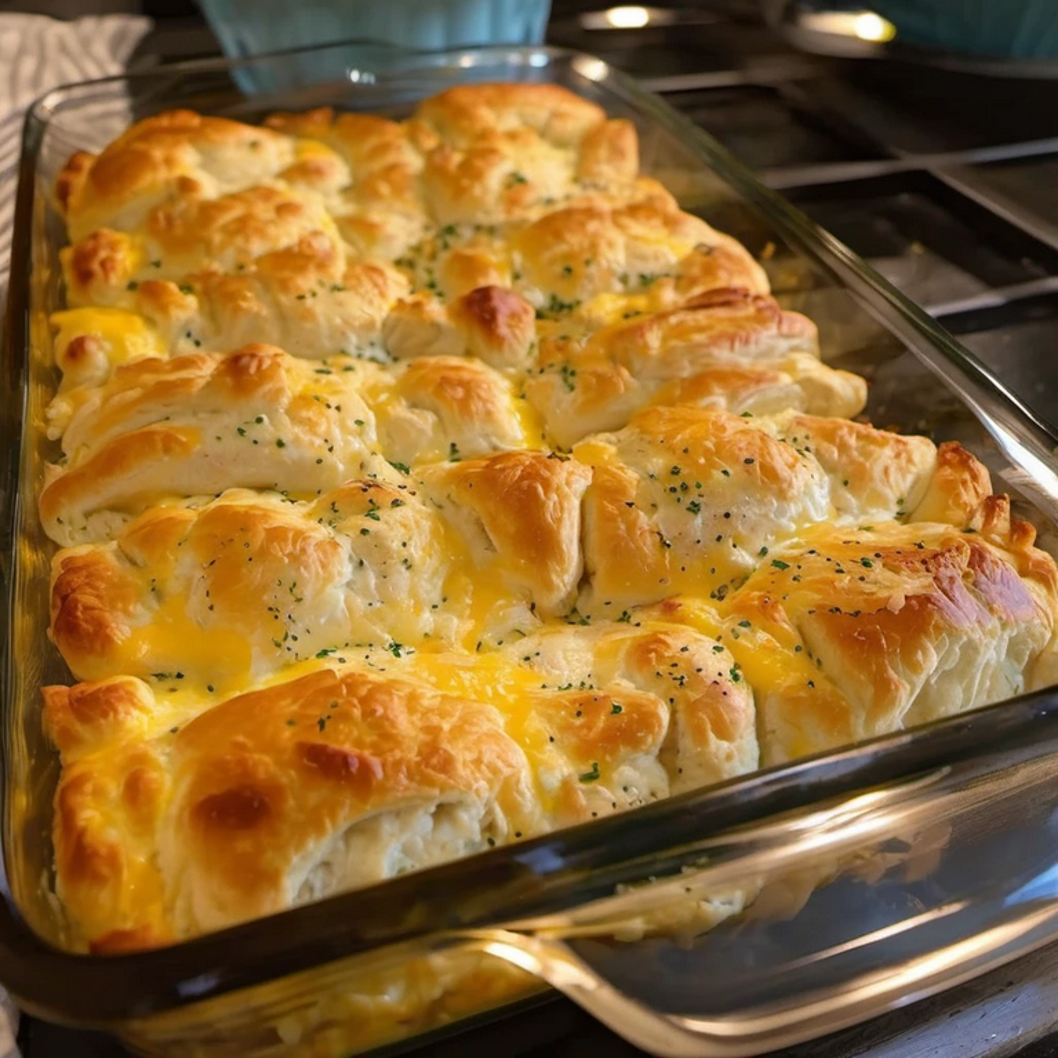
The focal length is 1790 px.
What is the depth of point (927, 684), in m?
0.329
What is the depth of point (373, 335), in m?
0.420
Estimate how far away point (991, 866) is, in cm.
32.5
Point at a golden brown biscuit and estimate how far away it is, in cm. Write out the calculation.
Location: (366, 774)
Opposite edges: (57, 835), (746, 697)
Size in pixels = sqrt((746 - 57)^2 + (835 - 697)^2) = 703 px
Real size: about 12.0 cm
Distance = focal length * real size / size in pixels = 1790 * 12.0 / 703 = 30.6 cm
